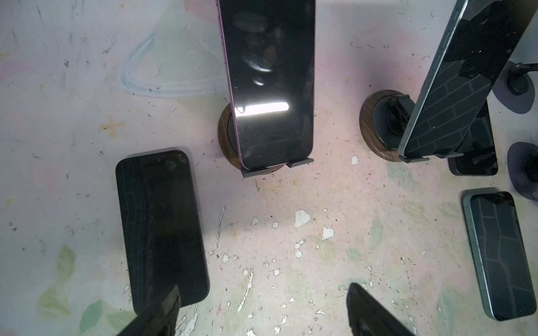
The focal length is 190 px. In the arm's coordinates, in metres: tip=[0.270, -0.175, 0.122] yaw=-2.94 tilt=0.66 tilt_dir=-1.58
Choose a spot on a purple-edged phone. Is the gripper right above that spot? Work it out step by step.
Purple-edged phone: at (268, 28)
Where the gripper would land: (242, 253)
Error right in the picture ≈ 0.008 m
Error up in the picture ≈ 0.158 m
Picture right, in the arm's axes = (cos(yaw), sin(yaw)) = (cos(-2.94), sin(-2.94)) = (-0.980, -0.200)
Picture up, in the arm's axes = (-sin(yaw), cos(yaw)) = (0.200, -0.980)
Move = error right × picture right + error up × picture up = 0.008 × (-0.980, -0.200) + 0.158 × (0.200, -0.980) = (0.024, -0.156) m
Goal = tip + move = (0.270, -0.175) + (0.024, -0.156) = (0.294, -0.331) m
Length of the move = √(0.024² + (-0.156)²) = 0.158 m
Lined up (within 0.02 m)? 0.158 ≥ 0.02, so no
